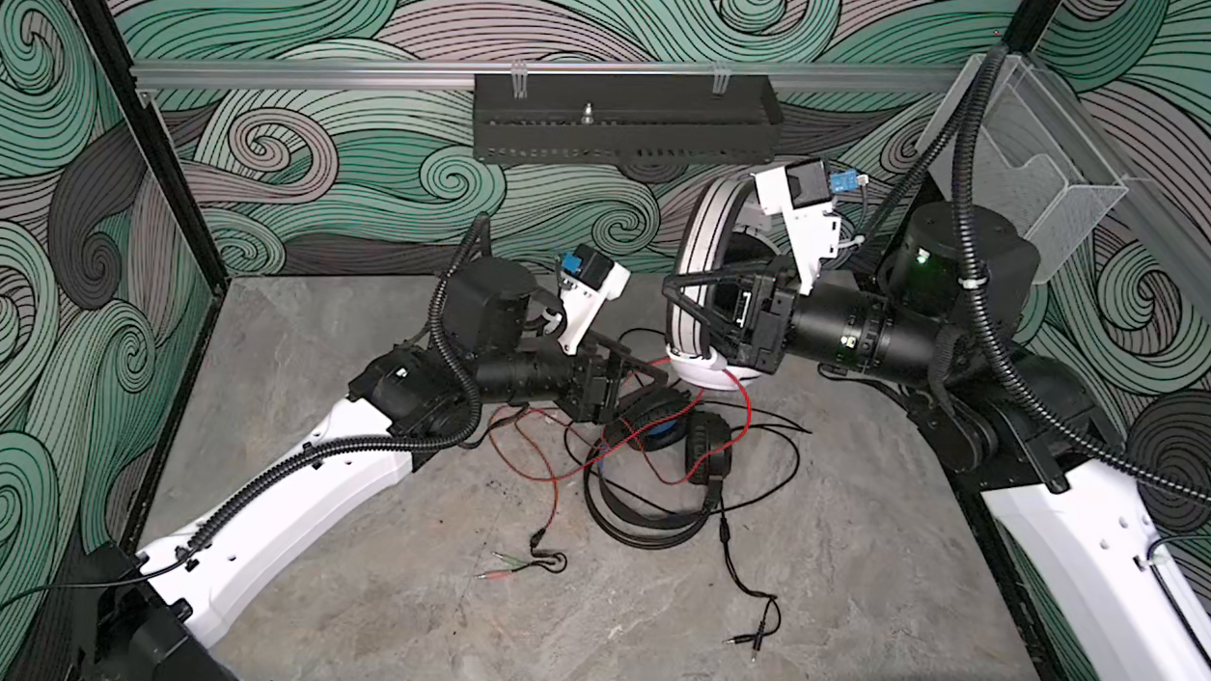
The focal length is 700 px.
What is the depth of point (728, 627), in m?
0.860
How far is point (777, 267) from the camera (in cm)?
51.2
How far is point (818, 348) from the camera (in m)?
0.496
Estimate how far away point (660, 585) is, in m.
0.895
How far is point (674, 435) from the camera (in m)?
1.006
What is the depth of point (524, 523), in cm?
94.7
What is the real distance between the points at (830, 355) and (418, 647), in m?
0.604
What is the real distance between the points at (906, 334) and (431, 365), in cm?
34.8
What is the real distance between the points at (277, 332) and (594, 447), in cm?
56.5
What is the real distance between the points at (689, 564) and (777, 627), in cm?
12.4
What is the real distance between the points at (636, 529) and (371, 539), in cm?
35.5
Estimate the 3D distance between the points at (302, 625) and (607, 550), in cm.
39.4
